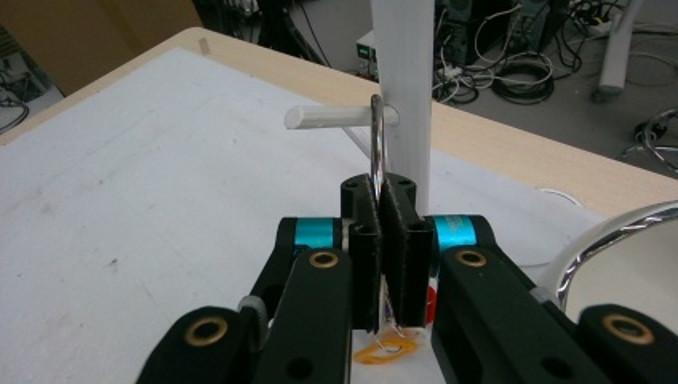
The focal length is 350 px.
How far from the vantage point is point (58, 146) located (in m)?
0.42

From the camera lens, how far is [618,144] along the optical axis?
3.628ft

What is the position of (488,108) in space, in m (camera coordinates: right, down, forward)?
(0.573, -0.319, 1.325)

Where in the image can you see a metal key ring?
(378, 140)

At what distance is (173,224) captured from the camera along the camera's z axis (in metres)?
0.30

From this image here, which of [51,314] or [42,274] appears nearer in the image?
[51,314]

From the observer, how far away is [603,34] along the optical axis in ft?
4.71

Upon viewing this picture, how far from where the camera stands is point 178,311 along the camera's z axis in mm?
251

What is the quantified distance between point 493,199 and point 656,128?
48.73 inches

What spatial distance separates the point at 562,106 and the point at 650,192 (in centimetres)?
119.5

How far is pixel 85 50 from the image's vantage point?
157.0 centimetres

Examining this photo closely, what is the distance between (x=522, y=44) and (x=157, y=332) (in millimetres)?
1671

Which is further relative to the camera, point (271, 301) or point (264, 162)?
point (264, 162)

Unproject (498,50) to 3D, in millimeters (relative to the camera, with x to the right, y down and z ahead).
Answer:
(706, -625, 1531)

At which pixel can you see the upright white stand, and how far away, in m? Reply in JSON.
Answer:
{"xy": [405, 79], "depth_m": 0.120}

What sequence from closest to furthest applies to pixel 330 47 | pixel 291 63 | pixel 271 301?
pixel 271 301 < pixel 291 63 < pixel 330 47

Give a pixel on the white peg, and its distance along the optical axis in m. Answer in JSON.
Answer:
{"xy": [333, 117], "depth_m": 0.112}

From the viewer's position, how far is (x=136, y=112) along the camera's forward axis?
439mm

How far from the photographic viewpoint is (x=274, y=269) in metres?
0.08

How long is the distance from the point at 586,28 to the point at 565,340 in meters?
1.91
